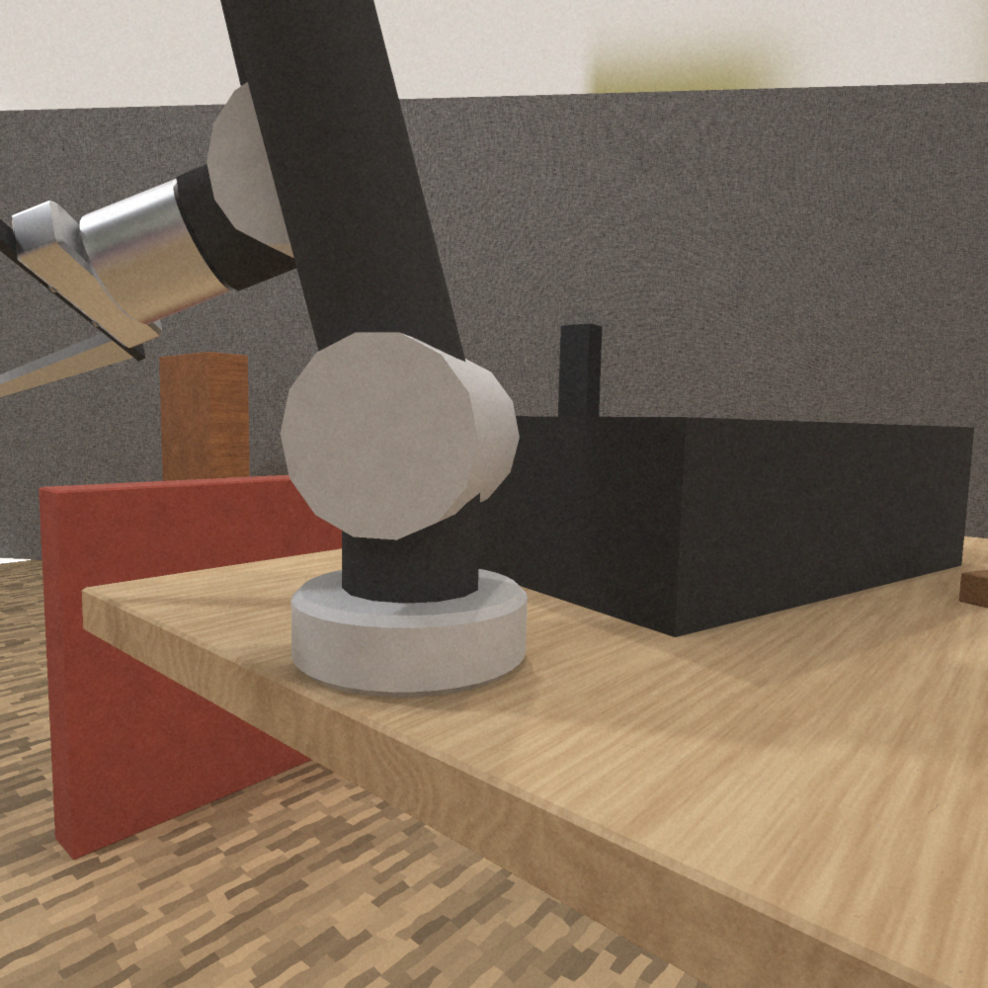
Operator: How far is it from the spot at pixel (452, 183) over to the spot at pixel (489, 523) (metres)? A rough figure will do.
Robot: 3.4 m.
Operator: Does the spot at pixel (733, 415) appear closer to the camera than the spot at pixel (819, 494) in this picture?
Robot: No.
Operator: is the camera less than 5.1 m away from the spot at pixel (452, 183)
Robot: Yes.
Operator: Depth reading at the spot at pixel (409, 126) (metres)? A rough figure will do.
Robot: 3.5 m.
Operator: Camera distance of the spot at pixel (80, 117) (metres)? A rough figure will do.
Robot: 3.7 m.
